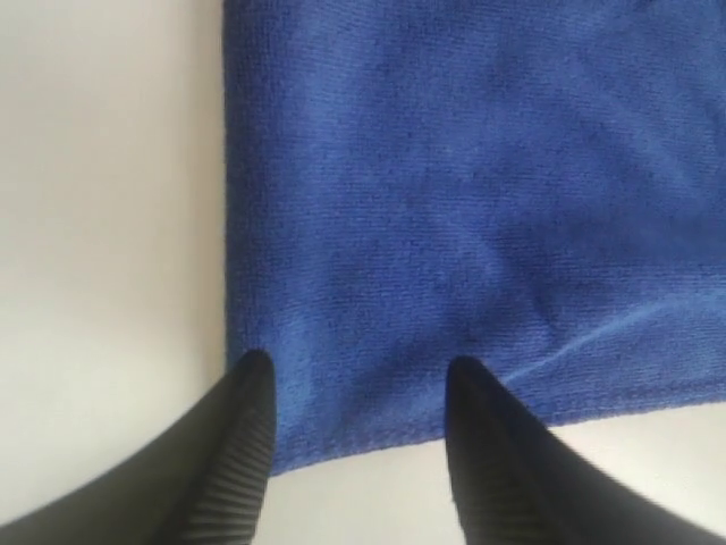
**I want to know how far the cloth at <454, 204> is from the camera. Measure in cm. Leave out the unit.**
14.8

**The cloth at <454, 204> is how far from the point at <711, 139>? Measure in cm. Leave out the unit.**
8.1

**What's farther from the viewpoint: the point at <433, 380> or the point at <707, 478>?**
point at <707, 478>

